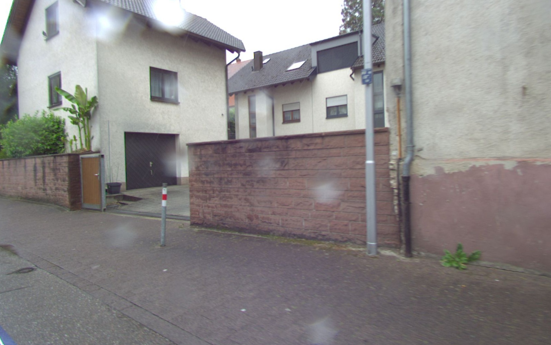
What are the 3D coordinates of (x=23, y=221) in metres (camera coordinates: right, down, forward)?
(-6.56, 1.25, 8.83)

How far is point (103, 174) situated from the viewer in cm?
986

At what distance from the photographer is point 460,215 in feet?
13.9

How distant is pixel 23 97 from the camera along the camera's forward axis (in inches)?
625

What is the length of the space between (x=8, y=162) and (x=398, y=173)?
15179 mm

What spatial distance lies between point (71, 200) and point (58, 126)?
15.5 feet

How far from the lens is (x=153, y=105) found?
43.5 ft

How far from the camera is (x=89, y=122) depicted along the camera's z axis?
11.9 m

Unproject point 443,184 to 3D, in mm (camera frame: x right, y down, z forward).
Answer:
(2077, 138, 4326)

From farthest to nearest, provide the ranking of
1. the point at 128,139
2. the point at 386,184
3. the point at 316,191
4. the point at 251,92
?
the point at 251,92 > the point at 128,139 > the point at 316,191 > the point at 386,184

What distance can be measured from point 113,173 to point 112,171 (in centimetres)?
8

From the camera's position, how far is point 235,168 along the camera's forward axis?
6455 mm

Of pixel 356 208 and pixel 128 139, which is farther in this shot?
pixel 128 139

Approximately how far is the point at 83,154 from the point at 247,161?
837cm

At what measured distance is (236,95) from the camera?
24656 millimetres

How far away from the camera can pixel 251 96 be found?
24349mm

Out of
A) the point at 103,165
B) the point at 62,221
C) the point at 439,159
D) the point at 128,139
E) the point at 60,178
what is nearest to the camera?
the point at 439,159

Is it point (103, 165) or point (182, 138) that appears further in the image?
point (182, 138)

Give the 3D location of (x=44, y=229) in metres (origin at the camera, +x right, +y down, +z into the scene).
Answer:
(-5.34, 1.27, 7.84)

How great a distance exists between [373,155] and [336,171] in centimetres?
76

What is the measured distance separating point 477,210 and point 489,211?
0.12m

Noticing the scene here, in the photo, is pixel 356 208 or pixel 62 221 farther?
pixel 62 221

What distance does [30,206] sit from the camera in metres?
11.4
